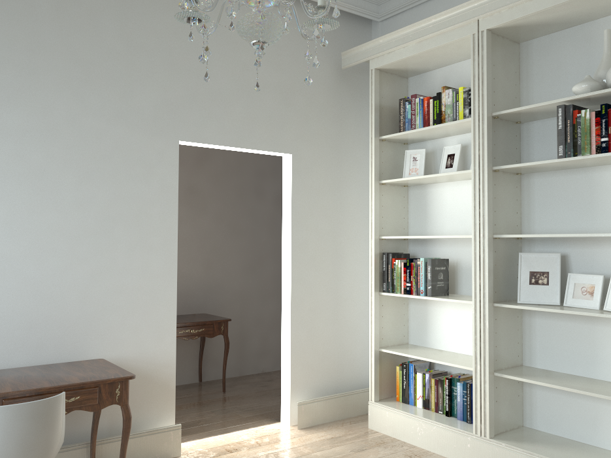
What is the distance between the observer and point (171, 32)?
148 inches

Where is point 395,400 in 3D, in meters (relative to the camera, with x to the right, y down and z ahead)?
(0.65, 1.25, 4.22)

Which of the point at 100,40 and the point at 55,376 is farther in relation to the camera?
the point at 100,40

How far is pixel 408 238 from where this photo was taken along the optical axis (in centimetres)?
401

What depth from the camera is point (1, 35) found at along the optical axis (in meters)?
3.16

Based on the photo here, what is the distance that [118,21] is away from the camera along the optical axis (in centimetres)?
355

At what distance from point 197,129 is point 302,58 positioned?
109cm

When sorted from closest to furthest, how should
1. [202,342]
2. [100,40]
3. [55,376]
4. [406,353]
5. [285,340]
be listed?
1. [55,376]
2. [100,40]
3. [406,353]
4. [285,340]
5. [202,342]

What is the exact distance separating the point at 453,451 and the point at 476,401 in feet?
1.23

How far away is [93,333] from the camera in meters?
3.43

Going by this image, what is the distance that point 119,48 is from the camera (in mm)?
3550

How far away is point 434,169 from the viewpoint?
4272 millimetres

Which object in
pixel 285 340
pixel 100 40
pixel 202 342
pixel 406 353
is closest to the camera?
pixel 100 40

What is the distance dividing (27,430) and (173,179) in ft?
6.13

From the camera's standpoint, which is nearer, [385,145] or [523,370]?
[523,370]

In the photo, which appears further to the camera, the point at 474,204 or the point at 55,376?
the point at 474,204

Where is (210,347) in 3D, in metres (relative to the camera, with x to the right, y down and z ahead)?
(-0.93, 1.16, 5.68)

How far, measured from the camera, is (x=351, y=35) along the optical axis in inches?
185

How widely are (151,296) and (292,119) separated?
5.46 feet

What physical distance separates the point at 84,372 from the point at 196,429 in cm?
141

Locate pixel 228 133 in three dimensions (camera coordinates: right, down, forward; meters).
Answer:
(-0.53, -0.66, 3.99)

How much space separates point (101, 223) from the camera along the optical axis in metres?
3.47

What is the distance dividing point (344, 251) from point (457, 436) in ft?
5.33
